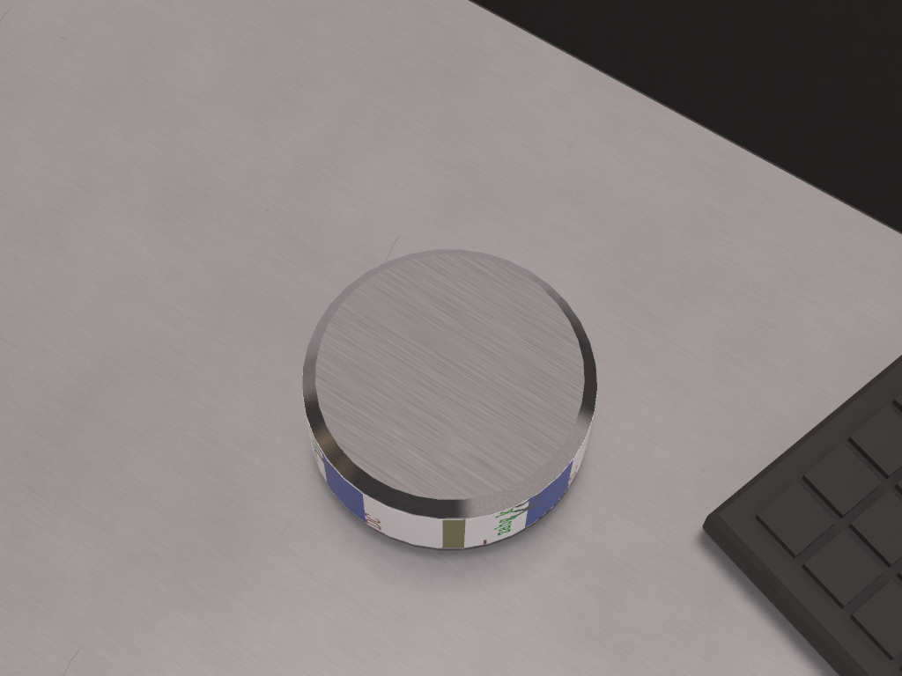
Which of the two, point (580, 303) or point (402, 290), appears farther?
point (580, 303)

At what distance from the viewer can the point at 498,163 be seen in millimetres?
530

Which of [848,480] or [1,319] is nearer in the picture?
[848,480]

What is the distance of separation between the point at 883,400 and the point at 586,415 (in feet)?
0.31

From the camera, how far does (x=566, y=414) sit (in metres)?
0.45

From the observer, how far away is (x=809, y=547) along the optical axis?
0.46 metres

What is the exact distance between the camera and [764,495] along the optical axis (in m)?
0.47

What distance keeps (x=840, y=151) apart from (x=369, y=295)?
0.60m

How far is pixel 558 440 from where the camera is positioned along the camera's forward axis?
450mm

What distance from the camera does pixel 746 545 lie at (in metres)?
0.46

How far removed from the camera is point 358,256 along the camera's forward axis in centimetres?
51.5

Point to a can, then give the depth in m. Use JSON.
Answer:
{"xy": [449, 398], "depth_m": 0.455}

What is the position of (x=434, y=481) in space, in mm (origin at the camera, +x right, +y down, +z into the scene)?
(-5, 40, 445)

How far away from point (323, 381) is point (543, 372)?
0.06 metres

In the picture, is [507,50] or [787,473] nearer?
[787,473]

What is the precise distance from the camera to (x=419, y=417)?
45.3 centimetres

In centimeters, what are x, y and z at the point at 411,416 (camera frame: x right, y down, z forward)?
(-1.1, 2.2, 45.3)

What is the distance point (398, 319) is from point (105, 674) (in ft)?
0.43
